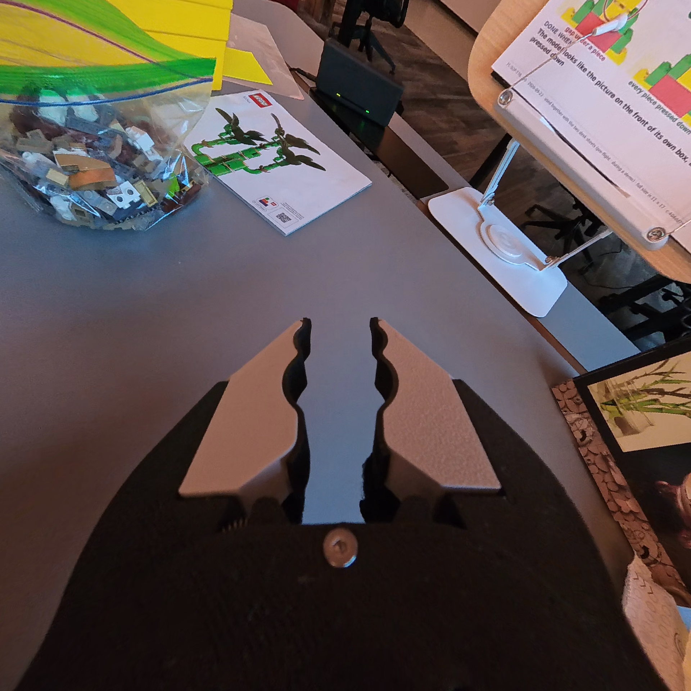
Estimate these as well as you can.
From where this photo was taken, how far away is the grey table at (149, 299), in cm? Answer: approx. 20.6 centimeters
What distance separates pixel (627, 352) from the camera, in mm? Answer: approx. 430 millimeters
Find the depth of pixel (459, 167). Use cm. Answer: approx. 230.4 centimeters
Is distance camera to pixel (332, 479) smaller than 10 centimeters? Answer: no
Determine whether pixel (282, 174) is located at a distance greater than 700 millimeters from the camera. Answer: no
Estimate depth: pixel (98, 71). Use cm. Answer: approx. 14.5 centimeters
